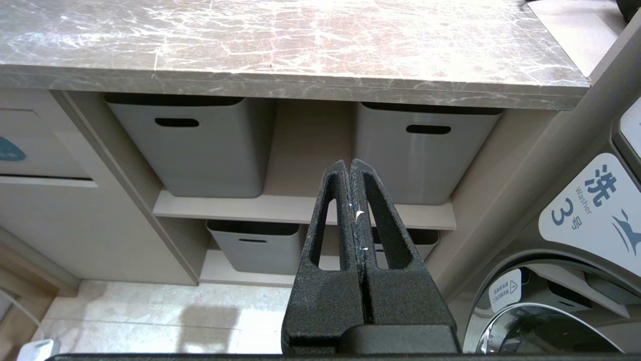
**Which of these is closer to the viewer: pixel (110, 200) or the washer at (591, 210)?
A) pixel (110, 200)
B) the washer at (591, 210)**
B) the washer at (591, 210)

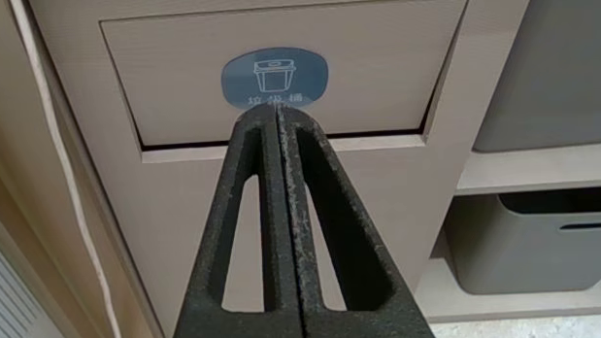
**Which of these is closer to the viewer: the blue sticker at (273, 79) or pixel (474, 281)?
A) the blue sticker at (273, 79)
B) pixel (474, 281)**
A) the blue sticker at (273, 79)

